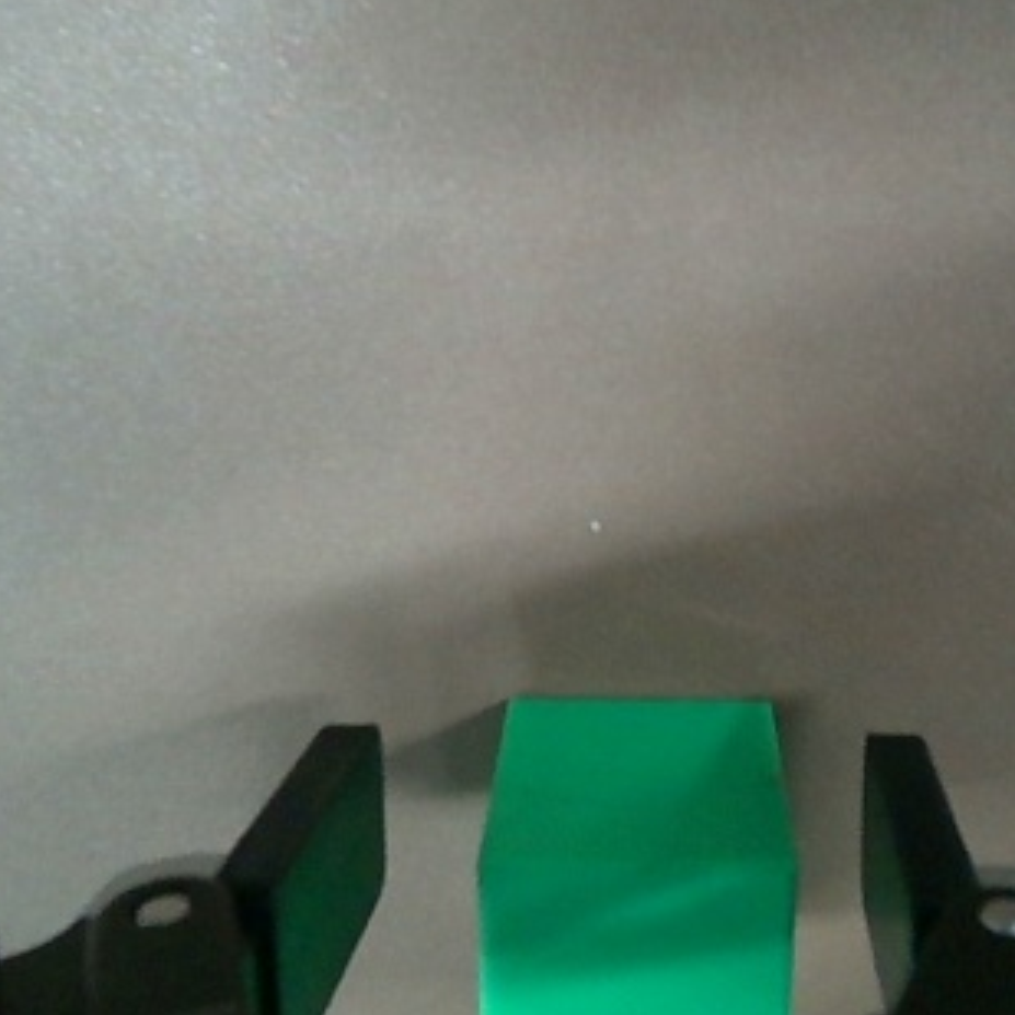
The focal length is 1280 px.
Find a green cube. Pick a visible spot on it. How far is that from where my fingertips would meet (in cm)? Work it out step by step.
Where the fingertips would meet: at (619, 846), depth ≈ 16.4 cm
Green cube: at (632, 911), depth ≈ 12.9 cm
Forward = object depth - fingertip depth = 12.9 - 16.4 = -3.5 cm
Right of the fingertips ≈ 0.3 cm
Down from the fingertips ≈ -0.7 cm
Distance = √(forward² + right² + down²) = √((-3.5)² + 0.3² + (-0.7)²) = 3.6 cm
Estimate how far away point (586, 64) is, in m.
0.142
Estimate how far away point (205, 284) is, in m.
0.147
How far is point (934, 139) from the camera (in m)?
0.144
